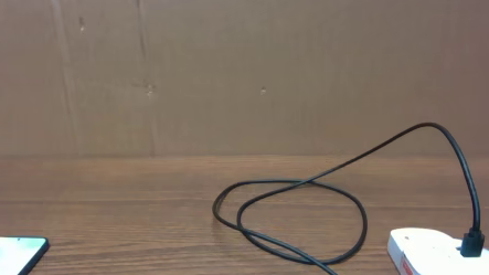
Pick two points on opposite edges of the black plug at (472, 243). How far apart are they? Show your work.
True size ≈ 2.2 cm
Edges: (470, 256), (475, 229)
Size in pixels = √((475 − 470)² + (256 − 229)²) = 27 px
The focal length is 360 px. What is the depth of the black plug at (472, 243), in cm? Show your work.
Depth = focal length × true size ÷ size in pixels = 360 × 2.2 ÷ 27 = 29.3 cm
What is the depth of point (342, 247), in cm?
38.5
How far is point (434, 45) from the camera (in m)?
0.52
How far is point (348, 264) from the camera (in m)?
0.36
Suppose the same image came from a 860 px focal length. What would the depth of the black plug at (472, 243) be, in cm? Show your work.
Depth = focal length × true size ÷ size in pixels = 860 × 2.2 ÷ 27 = 70.1 cm
